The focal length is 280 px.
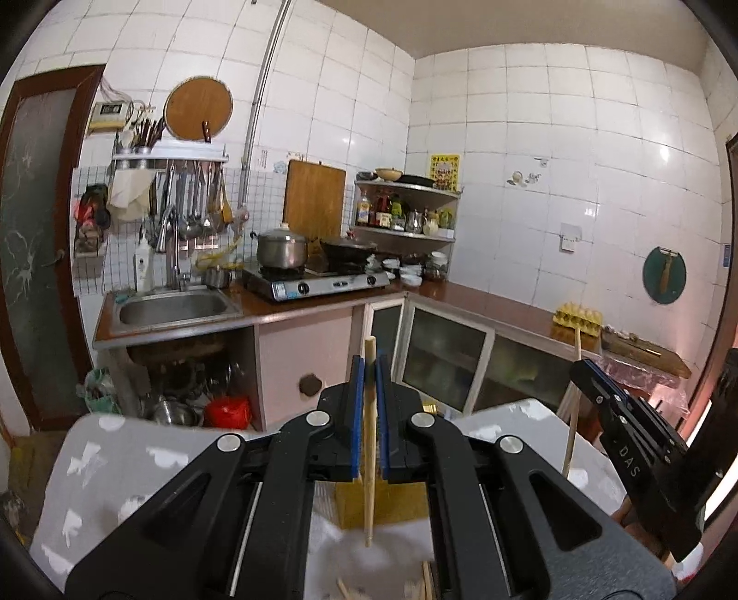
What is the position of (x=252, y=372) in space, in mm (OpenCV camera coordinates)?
(-489, 328, 1091)

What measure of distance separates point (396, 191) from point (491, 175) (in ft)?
2.242

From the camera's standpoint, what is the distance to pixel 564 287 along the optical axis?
147.5 cm

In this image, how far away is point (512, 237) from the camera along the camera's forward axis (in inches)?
66.34

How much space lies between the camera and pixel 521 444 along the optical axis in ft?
0.203

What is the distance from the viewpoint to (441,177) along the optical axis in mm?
1988

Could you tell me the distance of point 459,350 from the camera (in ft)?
4.760

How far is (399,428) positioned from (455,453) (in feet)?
0.066

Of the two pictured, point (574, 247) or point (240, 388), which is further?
point (574, 247)

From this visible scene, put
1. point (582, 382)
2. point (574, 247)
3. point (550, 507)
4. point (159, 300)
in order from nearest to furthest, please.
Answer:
point (550, 507)
point (582, 382)
point (159, 300)
point (574, 247)

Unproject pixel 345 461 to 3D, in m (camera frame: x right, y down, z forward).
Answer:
(-0.006, 0.044, 0.065)

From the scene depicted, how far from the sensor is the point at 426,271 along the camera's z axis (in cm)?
202.0

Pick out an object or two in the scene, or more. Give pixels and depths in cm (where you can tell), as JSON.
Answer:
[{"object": "tabletop", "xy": [116, 466]}, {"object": "yellow utensil holder", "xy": [383, 503], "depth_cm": 27.8}, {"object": "wooden chopstick", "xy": [369, 462]}]

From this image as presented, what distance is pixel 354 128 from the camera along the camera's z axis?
5.684 feet

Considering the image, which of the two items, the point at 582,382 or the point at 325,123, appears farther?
the point at 325,123

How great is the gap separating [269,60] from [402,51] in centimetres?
134.9

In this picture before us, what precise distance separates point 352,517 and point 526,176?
1.956 meters

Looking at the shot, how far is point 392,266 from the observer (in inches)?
80.51
